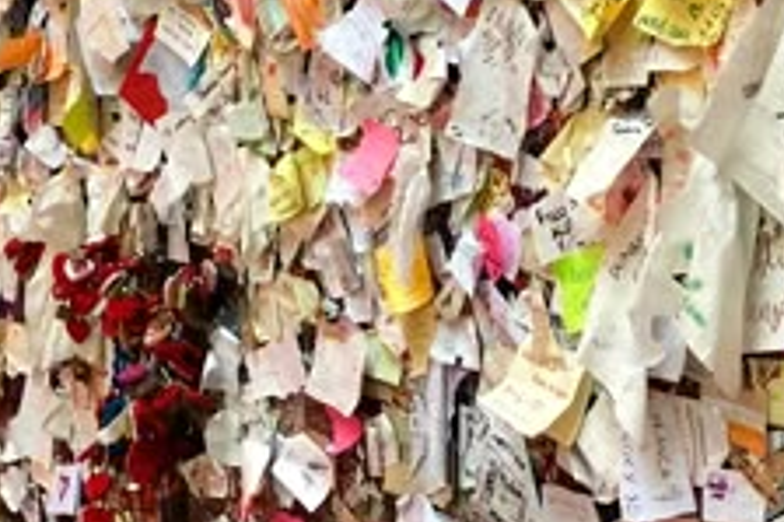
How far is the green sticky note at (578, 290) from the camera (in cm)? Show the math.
Edge pixels: (597, 243), (571, 336)
True size: about 9.3 cm
Size in pixels = sqrt((597 - 571)^2 + (336 - 243)^2) = 97 px
Focal length: about 1700 px
Distance from the camera = focal length * true size / size in pixels = 1700 * 9.3 / 97 = 163.0 cm
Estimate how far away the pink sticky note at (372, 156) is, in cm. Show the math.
Edge pixels: (394, 127), (346, 193)
True size: about 9.4 cm
Size in pixels = sqrt((394 - 346)^2 + (193 - 127)^2) = 82 px
Distance from the camera = focal length * true size / size in pixels = 1700 * 9.4 / 82 = 194.9 cm
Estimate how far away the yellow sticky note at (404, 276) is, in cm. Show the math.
Edge pixels: (395, 245), (395, 319)
True size: about 8.1 cm
Size in pixels = 319 - 245 = 74 px
Distance from the camera = focal length * true size / size in pixels = 1700 * 8.1 / 74 = 186.1 cm
